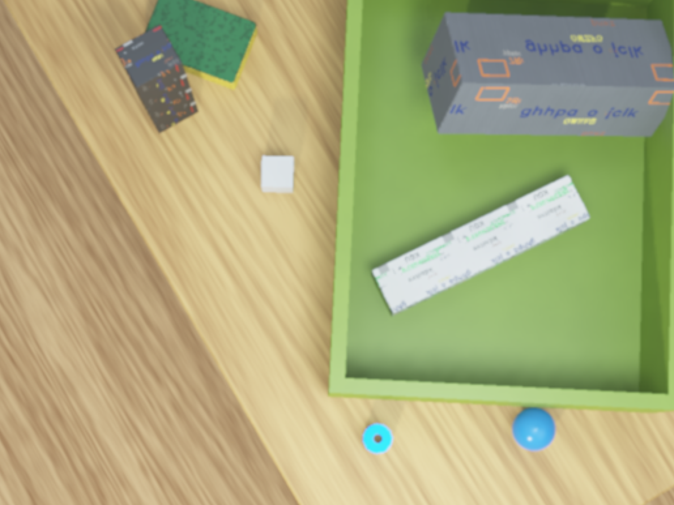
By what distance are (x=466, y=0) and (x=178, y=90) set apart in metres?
0.31

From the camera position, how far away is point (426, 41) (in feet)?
4.71

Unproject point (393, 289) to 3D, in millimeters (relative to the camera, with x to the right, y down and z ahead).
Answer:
(52, 33, 1364)

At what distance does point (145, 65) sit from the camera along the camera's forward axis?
48.75 inches

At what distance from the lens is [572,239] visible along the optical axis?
55.62 inches

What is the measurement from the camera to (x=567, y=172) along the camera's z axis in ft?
4.66

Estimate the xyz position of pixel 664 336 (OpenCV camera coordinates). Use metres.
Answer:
(0.283, 0.072, 1.305)

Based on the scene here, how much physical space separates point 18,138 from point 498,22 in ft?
3.33

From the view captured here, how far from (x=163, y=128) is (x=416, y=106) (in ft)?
0.79

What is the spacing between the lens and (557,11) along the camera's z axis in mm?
1441

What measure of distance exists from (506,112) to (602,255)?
0.642 feet

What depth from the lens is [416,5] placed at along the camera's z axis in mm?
1439

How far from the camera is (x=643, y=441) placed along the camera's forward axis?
139.3 cm

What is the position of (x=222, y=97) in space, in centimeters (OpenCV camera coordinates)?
(-10.9, -14.8, 142.8)

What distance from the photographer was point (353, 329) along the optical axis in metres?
1.40

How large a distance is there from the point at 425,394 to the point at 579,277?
224 mm

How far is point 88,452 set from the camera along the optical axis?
2.07m
